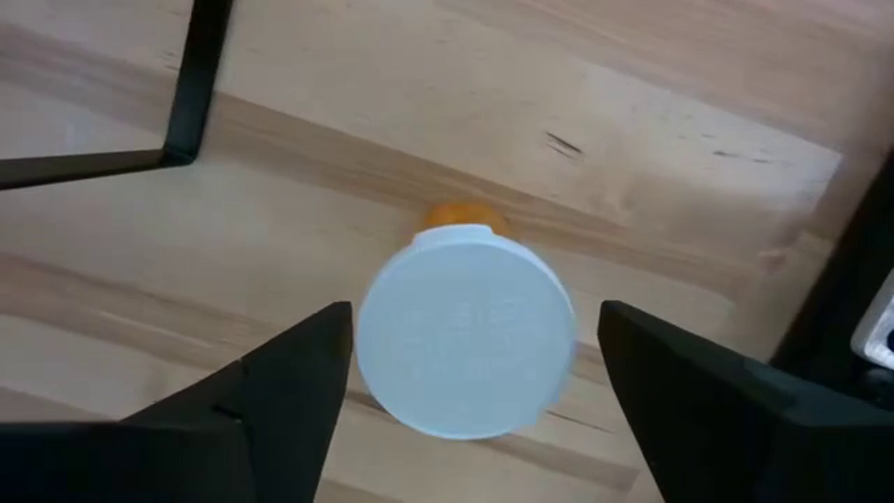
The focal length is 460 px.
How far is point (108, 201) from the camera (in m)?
0.160
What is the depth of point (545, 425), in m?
0.164
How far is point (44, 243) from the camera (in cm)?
16.5
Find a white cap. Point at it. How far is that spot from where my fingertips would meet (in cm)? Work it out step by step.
Where the fingertips would meet: pixel (489, 327), depth ≈ 10.9 cm
White cap: pixel (465, 333), depth ≈ 8.9 cm
Forward = object depth − fingertip depth = 8.9 − 10.9 = -2.0 cm
Right of the fingertips ≈ -0.6 cm
Down from the fingertips ≈ -0.2 cm
Total distance = √(forward² + right² + down²) = √((-2.0)² + (-0.6)² + (-0.2)²) = 2.1 cm
